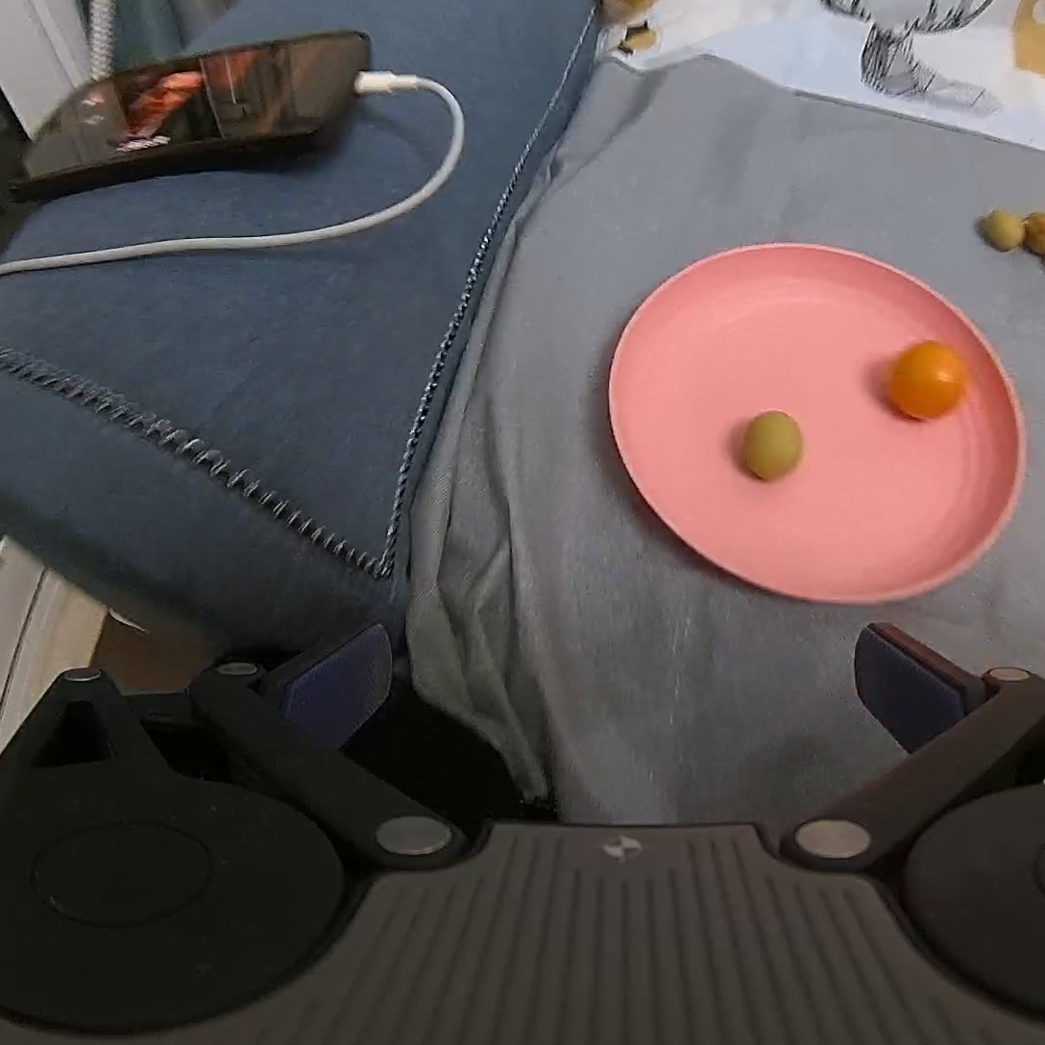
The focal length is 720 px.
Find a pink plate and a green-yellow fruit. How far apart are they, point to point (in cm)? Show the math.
Pink plate: pixel (838, 544), depth: about 30.4 cm
Green-yellow fruit: pixel (773, 445), depth: about 31.0 cm
Gap across the image: about 5.2 cm
Depth gap = 31.0 - 30.4 = 0.6 cm
Distance = sqrt(gap across the image^2 + depth gap^2) = sqrt(5.2^2 + 0.6^2) = 5.2 cm
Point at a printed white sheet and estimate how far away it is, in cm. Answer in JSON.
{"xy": [1031, 25], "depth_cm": 50.5}
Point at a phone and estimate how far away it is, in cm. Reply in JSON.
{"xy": [195, 102], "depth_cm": 22.1}
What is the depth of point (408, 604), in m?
0.270
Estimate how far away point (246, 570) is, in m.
0.193
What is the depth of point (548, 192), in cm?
40.3
